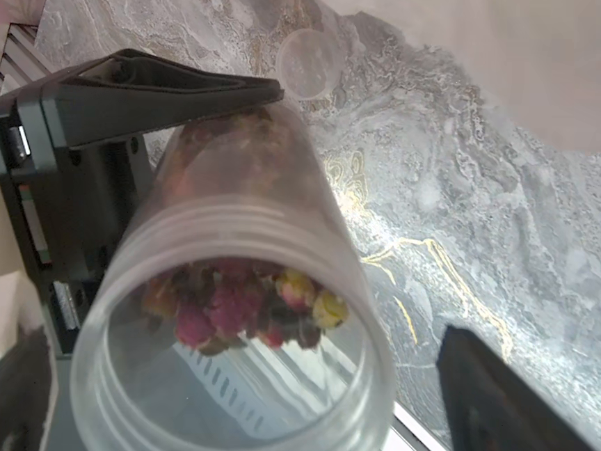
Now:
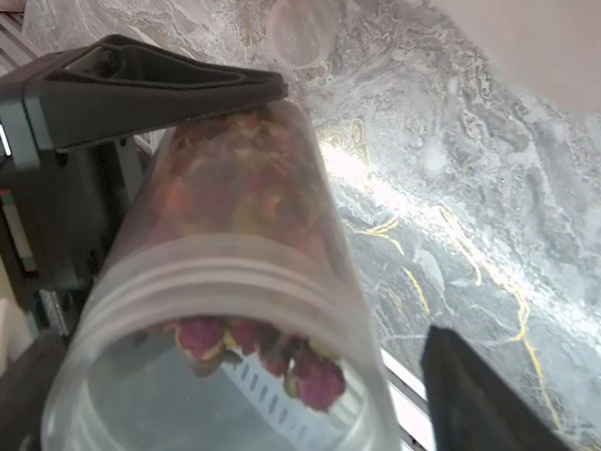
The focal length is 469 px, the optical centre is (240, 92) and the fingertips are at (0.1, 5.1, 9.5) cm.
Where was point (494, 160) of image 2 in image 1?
[485, 198]
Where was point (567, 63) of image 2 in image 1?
[551, 109]
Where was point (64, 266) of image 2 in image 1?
[76, 258]
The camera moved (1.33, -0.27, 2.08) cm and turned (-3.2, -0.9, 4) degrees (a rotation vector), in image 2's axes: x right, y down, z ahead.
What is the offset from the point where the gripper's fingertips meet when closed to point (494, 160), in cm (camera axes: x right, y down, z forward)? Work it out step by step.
In image 1: (485, 198)
Lens distortion: small
With the camera's turn undone = (485, 198) rotated by (3.2, 0.9, -4) degrees = (498, 154)
Disparity in y = 154 - 160 = -6 px, too small to triangulate
Estimated depth ≈ 29.0 cm
Right of the camera ≈ 15.7 cm
Down from the camera ≈ 3.9 cm
Offset = (right, down, depth) - fingertips = (15.7, 3.9, 29.0) - (0.1, 5.1, 9.5) = (15.6, -1.2, 19.5) cm
Is that point where the fingertips would close? no
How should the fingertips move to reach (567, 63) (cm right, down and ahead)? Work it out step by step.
In image 1: (551, 109)
Lens distortion: small
With the camera's turn undone = (551, 109) rotated by (3.2, 0.9, -4) degrees = (561, 61)
Disparity in x = 561 - 567 = -6 px, too small to triangulate
Estimated depth ≈ 7.7 cm
Right of the camera = (x - centre x) * depth / focal length = (567 - 240) * 7.7 / 469 = 5.4 cm
Down from the camera = (y - centre y) * depth / focal length = (63 - 92) * 7.7 / 469 = -0.5 cm
Offset = (right, down, depth) - fingertips = (5.4, -0.5, 7.7) - (0.1, 5.1, 9.5) = (5.3, -5.6, -1.8) cm
Is that point where the fingertips would close? no
